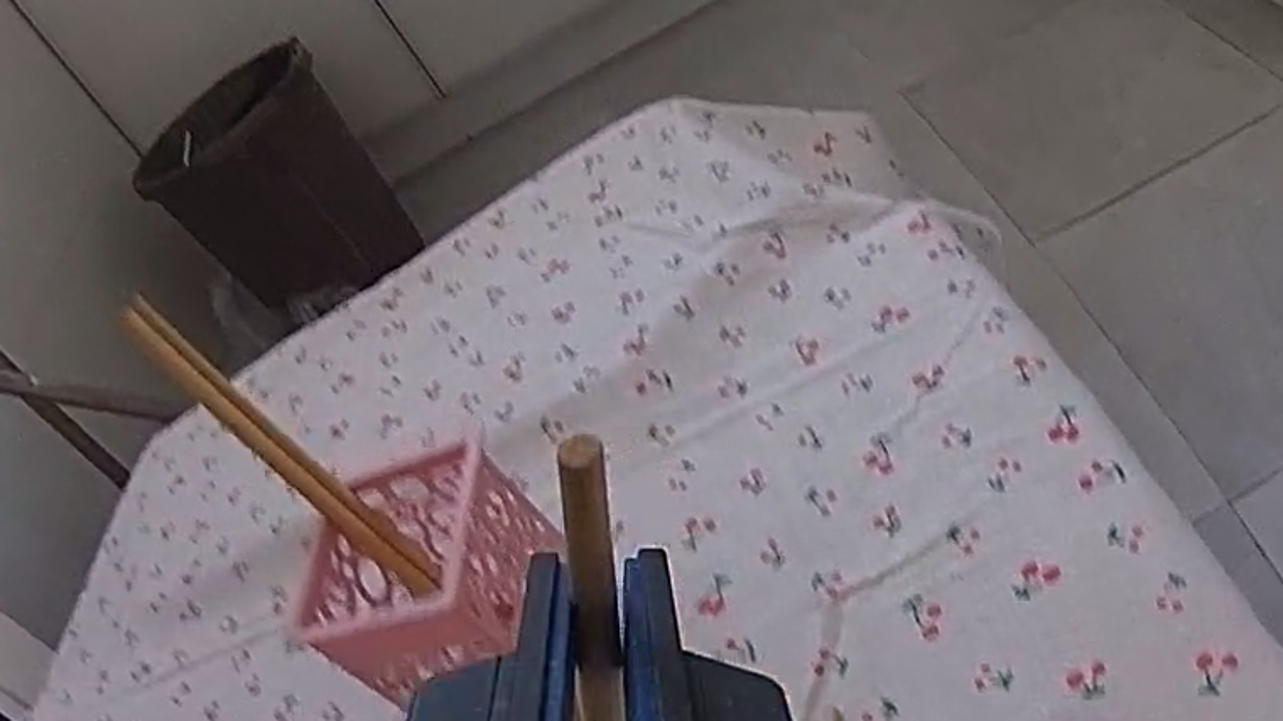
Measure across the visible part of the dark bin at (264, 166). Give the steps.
Physical span ≈ 21.3 cm
Opposite edges: (198, 240), (358, 143)
Span in pixels = √((358 − 198)² + (240 − 143)²) = 187 px
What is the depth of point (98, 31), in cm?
119.6
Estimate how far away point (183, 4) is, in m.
1.201
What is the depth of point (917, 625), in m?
0.340
